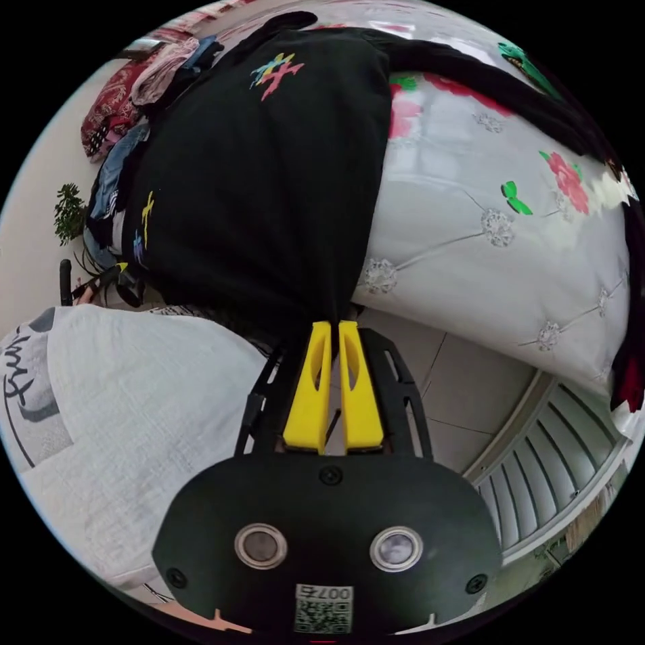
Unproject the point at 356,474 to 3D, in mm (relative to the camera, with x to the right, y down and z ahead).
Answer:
(9, 42, 42)

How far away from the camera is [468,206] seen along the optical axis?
11.0 centimetres

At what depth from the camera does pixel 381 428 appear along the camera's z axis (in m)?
0.060

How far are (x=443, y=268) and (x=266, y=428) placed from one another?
0.161 metres

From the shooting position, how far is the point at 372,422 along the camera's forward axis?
6.2 cm

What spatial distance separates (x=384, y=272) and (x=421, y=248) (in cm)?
3.7

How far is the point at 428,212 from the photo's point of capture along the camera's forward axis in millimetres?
125

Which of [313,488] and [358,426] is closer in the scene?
[313,488]

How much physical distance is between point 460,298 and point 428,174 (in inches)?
4.35

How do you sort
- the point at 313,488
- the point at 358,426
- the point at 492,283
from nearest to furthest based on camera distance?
the point at 313,488 < the point at 358,426 < the point at 492,283

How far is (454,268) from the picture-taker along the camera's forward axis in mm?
128

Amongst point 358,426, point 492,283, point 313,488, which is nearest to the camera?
point 313,488

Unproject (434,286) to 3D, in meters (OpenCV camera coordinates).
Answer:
(0.093, -0.030, 0.140)

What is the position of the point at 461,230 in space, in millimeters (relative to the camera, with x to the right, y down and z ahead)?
(111, -75, 117)

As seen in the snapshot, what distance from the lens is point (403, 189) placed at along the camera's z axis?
0.422 feet

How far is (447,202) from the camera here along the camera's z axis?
117 mm

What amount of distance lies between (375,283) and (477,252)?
0.092m

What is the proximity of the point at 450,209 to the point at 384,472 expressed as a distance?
0.177m

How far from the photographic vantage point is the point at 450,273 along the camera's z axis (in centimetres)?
13.1

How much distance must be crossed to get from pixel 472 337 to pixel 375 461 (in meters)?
0.175

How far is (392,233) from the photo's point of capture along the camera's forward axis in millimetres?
140

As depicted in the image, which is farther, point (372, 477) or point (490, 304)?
point (490, 304)
